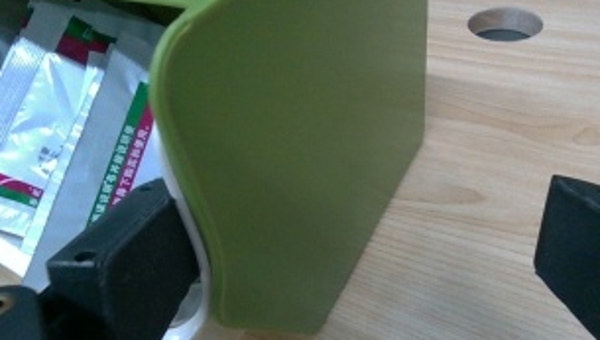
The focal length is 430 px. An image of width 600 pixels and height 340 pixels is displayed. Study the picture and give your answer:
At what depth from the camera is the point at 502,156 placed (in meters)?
0.206

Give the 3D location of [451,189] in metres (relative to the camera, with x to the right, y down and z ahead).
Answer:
(0.072, 0.009, 0.198)

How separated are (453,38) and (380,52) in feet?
0.564

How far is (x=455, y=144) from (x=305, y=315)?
0.125 metres

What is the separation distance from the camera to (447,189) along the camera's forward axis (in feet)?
0.651

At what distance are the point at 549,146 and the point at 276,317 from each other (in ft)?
0.534

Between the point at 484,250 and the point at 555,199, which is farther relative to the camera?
the point at 484,250

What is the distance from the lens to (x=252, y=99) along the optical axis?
0.091 m

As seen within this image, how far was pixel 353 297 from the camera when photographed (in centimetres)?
16.9

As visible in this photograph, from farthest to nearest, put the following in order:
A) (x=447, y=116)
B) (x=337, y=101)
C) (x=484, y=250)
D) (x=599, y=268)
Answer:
(x=447, y=116)
(x=484, y=250)
(x=337, y=101)
(x=599, y=268)

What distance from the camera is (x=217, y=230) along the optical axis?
0.088 metres

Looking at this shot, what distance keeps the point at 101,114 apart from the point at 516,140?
0.188m

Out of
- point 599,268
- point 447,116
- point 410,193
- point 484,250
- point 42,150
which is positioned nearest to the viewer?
point 599,268

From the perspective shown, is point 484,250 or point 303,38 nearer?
point 303,38

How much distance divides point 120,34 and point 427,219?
0.141 m

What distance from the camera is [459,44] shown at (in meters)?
0.283

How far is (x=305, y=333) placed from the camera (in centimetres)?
14.9

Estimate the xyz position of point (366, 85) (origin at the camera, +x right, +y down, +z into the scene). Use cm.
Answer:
(2.2, -2.8, 14.2)

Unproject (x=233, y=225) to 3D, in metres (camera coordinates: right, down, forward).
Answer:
(-0.015, 0.012, 0.097)

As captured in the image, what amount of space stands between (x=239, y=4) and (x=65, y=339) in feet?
0.203

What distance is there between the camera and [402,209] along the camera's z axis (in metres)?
0.195

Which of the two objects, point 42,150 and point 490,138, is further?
point 490,138

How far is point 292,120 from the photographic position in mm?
107
